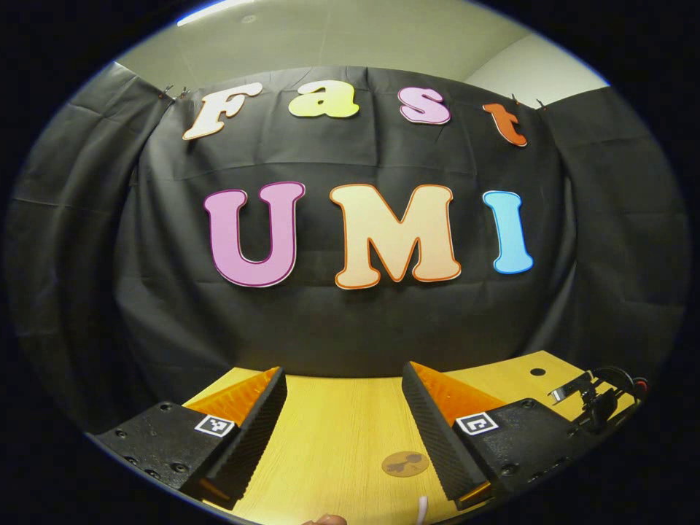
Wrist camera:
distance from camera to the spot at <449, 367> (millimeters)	629
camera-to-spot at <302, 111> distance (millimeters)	575
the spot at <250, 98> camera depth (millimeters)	570
